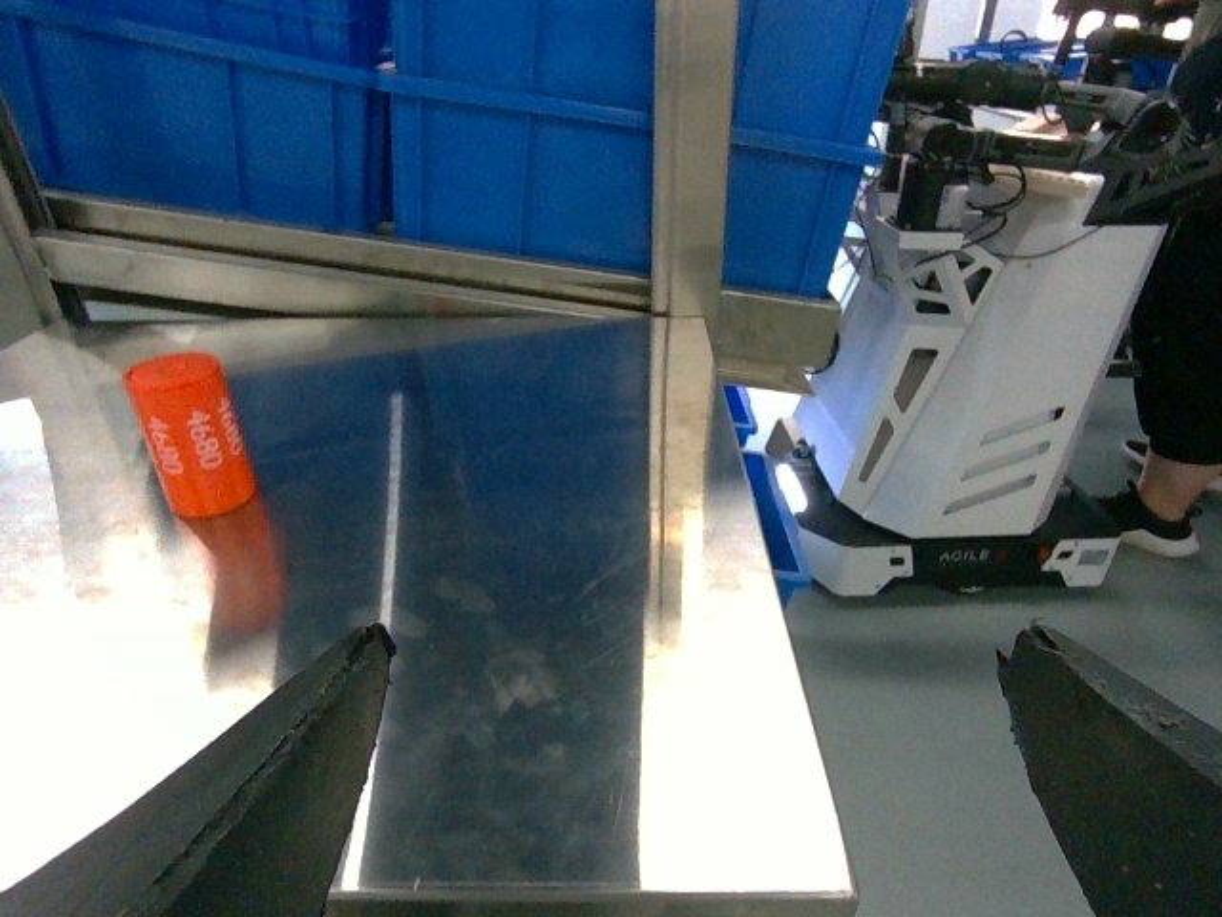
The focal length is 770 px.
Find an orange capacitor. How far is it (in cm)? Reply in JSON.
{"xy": [180, 390], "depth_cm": 40.1}
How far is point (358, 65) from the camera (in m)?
0.757
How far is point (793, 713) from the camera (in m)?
0.316
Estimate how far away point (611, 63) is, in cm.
70.0
